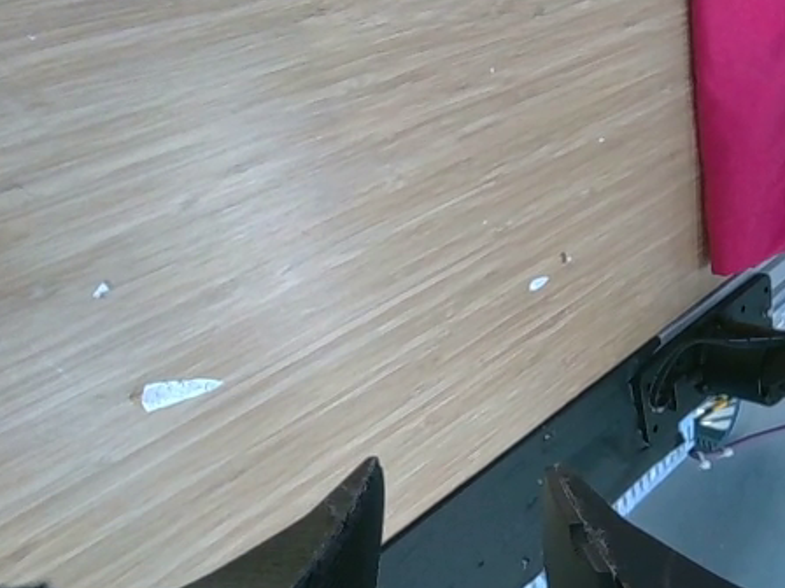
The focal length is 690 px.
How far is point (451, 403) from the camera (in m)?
0.414
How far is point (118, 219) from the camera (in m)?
0.272
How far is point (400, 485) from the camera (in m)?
0.402
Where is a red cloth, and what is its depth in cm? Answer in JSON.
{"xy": [773, 25], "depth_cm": 49.2}
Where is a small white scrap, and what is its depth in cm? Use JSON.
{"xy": [158, 396], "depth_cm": 29.9}
